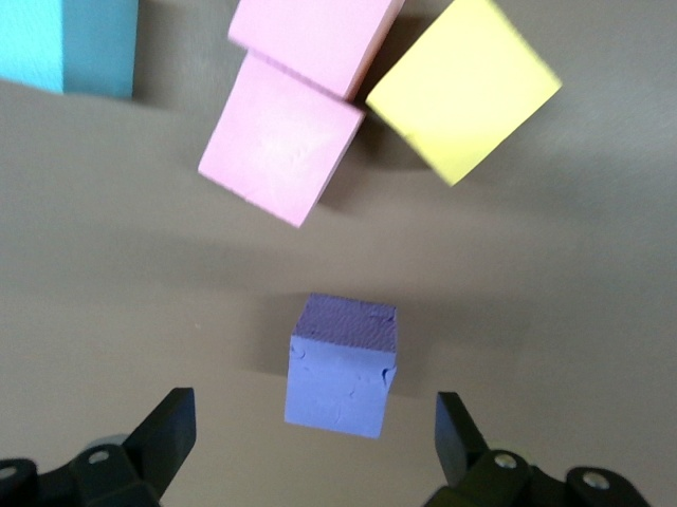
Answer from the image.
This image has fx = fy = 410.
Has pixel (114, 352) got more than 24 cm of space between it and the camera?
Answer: yes
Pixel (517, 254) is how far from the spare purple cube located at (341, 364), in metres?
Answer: The distance is about 0.135 m.
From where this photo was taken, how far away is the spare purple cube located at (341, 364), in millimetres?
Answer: Roughly 237 mm from the viewpoint.
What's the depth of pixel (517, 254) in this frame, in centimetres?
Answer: 26.5 cm from the camera.
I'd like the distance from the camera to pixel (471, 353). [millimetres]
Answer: Estimated at 292 mm.
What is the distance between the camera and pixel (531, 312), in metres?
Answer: Somewhere near 0.278 m.
